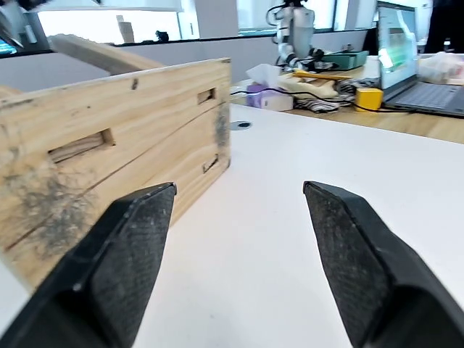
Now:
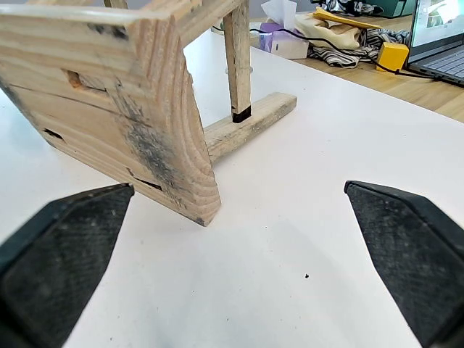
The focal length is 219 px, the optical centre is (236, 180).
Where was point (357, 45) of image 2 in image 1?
[335, 93]
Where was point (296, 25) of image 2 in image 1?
[279, 84]
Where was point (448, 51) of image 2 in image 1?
[410, 89]
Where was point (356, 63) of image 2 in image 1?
[338, 108]
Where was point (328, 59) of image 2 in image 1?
[313, 108]
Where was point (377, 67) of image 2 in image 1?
[357, 108]
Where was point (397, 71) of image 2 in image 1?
[377, 109]
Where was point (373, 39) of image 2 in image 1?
[345, 87]
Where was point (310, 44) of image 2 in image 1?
[294, 97]
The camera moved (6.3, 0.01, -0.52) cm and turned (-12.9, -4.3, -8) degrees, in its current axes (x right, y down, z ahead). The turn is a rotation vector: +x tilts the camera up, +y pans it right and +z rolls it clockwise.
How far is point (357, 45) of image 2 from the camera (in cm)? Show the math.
Same point in image 1: (335, 93)
Lens distortion: small
Without the rotation = (335, 93) rotated by (12.9, 4.3, 8) degrees = (386, 43)
Shift in x = 386 - 357 = 29 px
Pixels from centre = 386 - 236 = 150 px
Depth = (focal length * move right - pixels from centre * move ahead) / shift = (219 * 6.3 - 150 * (-0.52)) / 29 = (1379.7 - (-78)) / 29 = 1457.7 / 29 = 50.3 cm
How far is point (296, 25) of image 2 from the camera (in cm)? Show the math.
Same point in image 1: (279, 84)
Lens distortion: small
Without the rotation = (279, 84) rotated by (12.9, 4.3, 8) degrees = (323, 24)
Shift in x = 323 - 296 = 27 px
Pixels from centre = 323 - 236 = 87 px
Depth = (focal length * move right - pixels from centre * move ahead) / shift = (219 * 6.3 - 87 * (-0.52)) / 27 = (1379.7 - (-45.24)) / 27 = 1424.94 / 27 = 52.8 cm
